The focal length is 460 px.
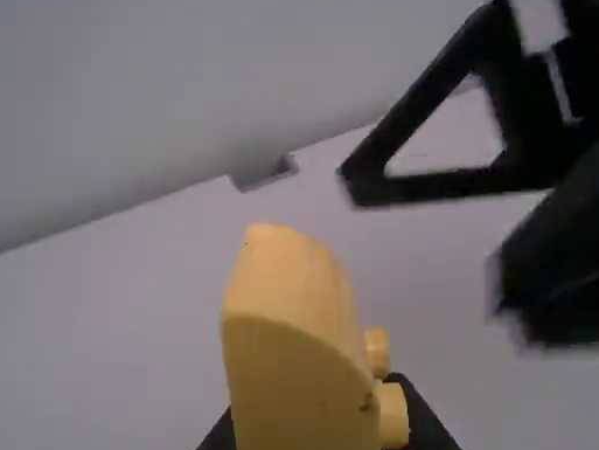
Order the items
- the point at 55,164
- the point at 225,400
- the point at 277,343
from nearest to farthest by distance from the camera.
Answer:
the point at 277,343 < the point at 225,400 < the point at 55,164

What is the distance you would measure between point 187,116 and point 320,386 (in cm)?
40.2

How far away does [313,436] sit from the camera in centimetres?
6.4

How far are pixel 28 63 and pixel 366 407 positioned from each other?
373 millimetres

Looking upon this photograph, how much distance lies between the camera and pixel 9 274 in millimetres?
393

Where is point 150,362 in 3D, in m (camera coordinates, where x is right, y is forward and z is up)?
(-0.109, 0.337, -0.101)

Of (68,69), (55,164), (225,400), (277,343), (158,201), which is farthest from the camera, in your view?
(158,201)

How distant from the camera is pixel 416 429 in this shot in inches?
2.67

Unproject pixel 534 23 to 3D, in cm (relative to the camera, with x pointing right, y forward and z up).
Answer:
(29.9, 56.6, 25.6)

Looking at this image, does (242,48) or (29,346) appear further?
(242,48)

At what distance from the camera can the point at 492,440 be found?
296 millimetres

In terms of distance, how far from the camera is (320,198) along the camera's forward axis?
0.445m

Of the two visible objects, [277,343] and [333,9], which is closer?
[277,343]

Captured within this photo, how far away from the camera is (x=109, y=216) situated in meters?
0.434

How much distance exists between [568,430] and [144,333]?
314 millimetres

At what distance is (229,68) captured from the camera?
1.367 feet

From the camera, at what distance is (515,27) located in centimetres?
13.9

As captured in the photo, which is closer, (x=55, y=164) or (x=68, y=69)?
(x=68, y=69)

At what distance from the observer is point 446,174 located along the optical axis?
147mm

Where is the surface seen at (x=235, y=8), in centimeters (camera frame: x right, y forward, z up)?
(-5.3, 38.2, 17.8)

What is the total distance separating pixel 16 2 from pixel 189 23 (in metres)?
0.117

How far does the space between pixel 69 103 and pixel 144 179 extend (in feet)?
0.334

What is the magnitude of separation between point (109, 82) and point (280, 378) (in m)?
0.374
